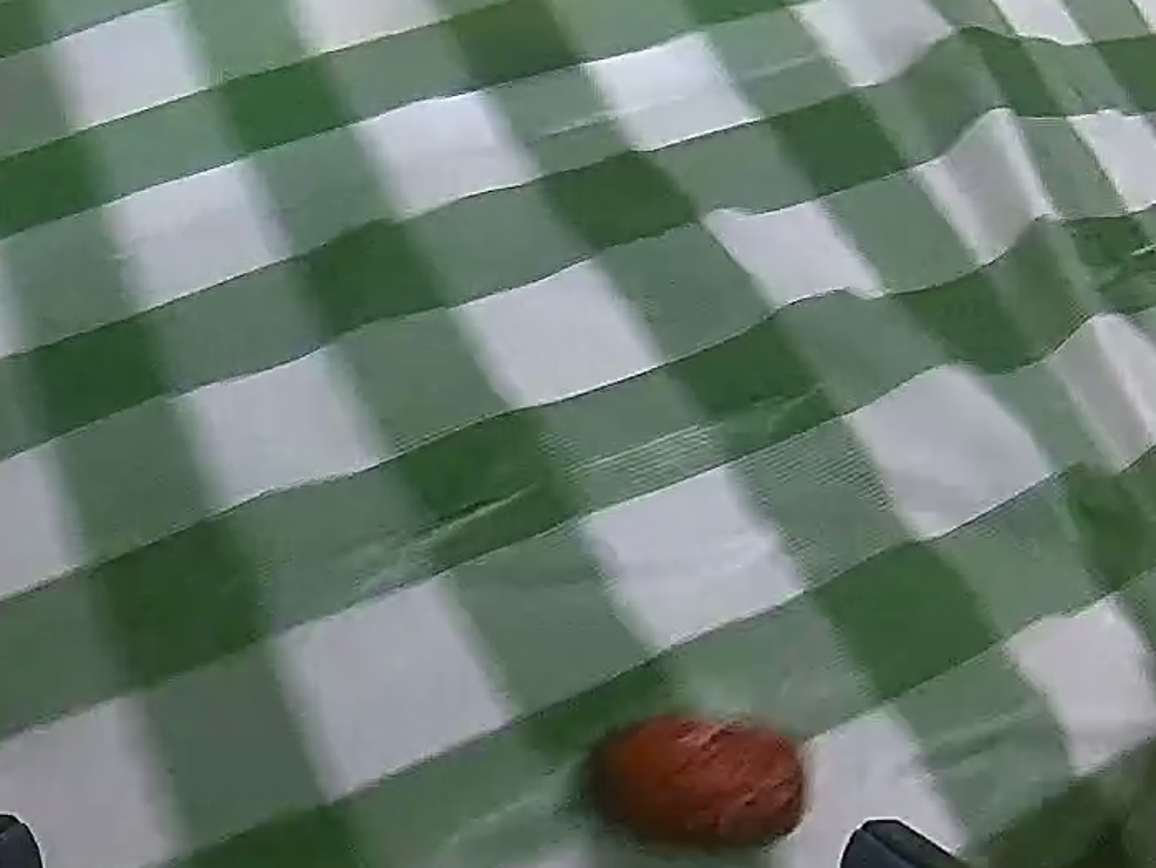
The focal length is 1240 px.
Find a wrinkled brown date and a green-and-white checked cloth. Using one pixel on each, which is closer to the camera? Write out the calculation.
Wrinkled brown date: at (683, 782), depth ≈ 18.9 cm
Green-and-white checked cloth: at (168, 146), depth ≈ 27.7 cm
Compare the depths: 18.9 < 27.7
Answer: wrinkled brown date
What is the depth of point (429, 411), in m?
0.241
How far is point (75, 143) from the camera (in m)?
0.277
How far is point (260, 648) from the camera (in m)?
0.214
